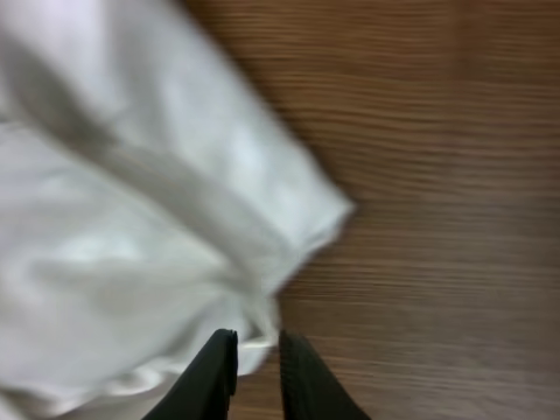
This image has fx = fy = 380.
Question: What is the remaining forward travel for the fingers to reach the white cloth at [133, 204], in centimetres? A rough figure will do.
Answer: 6 centimetres.

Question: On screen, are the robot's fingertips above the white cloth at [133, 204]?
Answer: Nope.

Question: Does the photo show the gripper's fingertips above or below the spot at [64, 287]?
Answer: Below.

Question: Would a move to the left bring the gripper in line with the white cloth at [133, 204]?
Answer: Yep.

